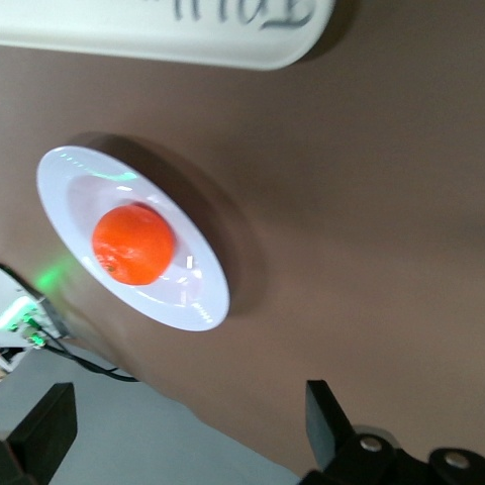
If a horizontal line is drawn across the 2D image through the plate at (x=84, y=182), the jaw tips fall below it.
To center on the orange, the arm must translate left.
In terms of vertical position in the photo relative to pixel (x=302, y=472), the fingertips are further up.
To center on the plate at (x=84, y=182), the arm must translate left.
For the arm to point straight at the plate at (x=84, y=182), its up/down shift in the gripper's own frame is 9.3 centimeters up.
